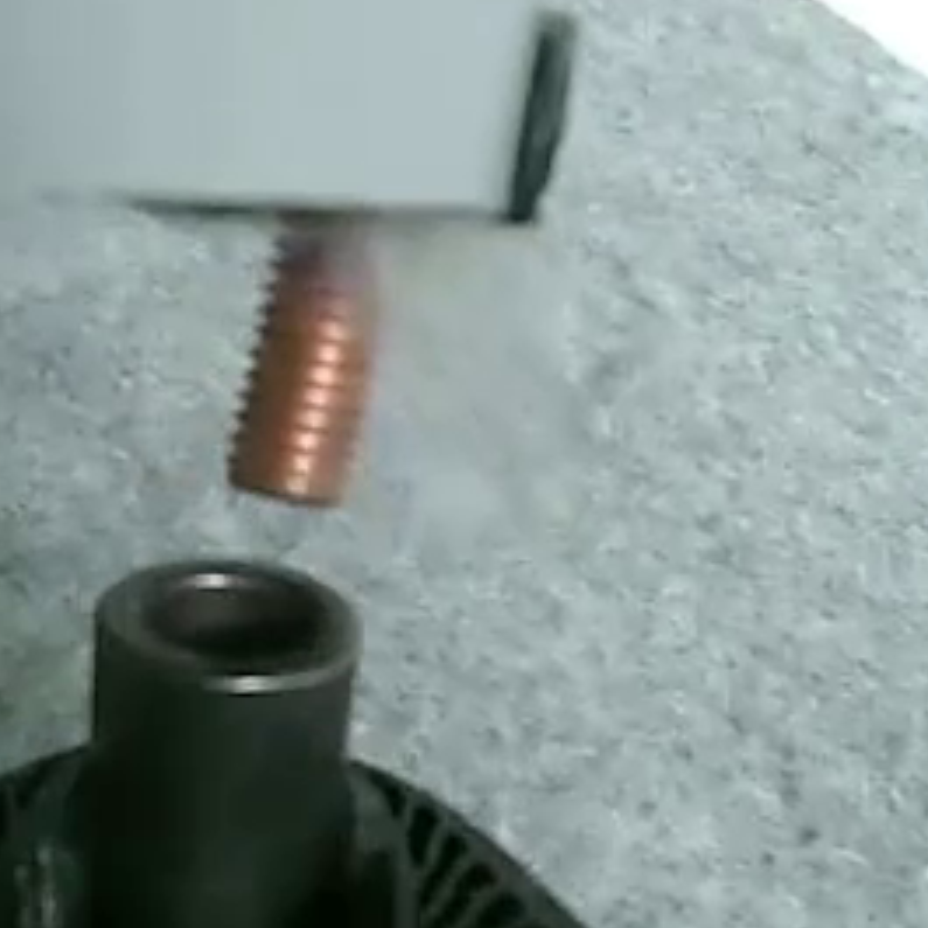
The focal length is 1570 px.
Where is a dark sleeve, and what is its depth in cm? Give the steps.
Position in the image: (222, 821)
Endpoints: (71, 794), (352, 853)
Size in the image = sqrt((352 - 71)**2 + (853 - 794)**2) = 287 px
True size ~ 2.1 cm
Distance from the camera = focal length * true size / size in the image = 1570 * 2.1 / 287 = 11.5 cm
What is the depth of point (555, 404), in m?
0.292
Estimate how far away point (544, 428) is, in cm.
28.6
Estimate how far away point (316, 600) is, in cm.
11.6
